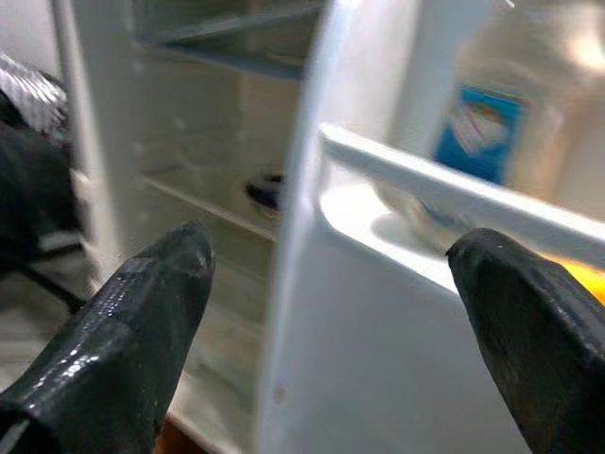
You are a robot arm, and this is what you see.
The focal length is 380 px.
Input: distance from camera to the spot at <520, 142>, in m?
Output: It's roughly 0.157 m from the lens.
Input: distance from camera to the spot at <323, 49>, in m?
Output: It's roughly 0.176 m from the lens.
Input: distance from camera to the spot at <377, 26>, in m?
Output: It's roughly 0.183 m from the lens.
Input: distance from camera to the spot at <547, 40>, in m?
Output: It's roughly 0.143 m from the lens.
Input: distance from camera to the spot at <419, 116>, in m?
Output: It's roughly 0.208 m from the lens.
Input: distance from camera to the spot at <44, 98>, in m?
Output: It's roughly 1.062 m from the lens.
